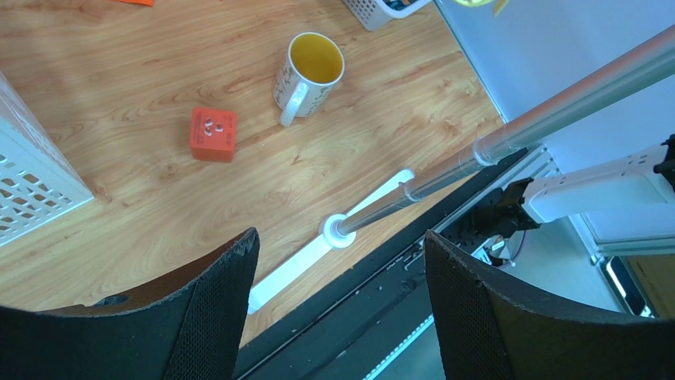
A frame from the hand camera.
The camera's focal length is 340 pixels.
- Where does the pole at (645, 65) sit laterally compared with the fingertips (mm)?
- Right by 141 millimeters
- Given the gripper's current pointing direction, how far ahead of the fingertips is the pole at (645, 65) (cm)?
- 7 centimeters
